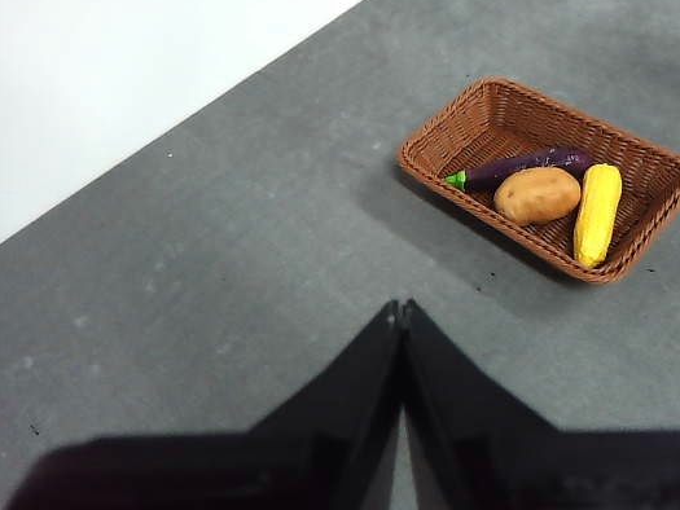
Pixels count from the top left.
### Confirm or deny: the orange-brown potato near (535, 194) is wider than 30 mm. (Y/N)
Y

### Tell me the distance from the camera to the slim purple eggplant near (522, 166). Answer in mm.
685 mm

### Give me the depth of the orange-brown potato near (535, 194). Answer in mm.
638 mm

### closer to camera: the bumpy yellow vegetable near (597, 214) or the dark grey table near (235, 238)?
the bumpy yellow vegetable

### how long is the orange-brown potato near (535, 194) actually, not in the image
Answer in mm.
96 mm

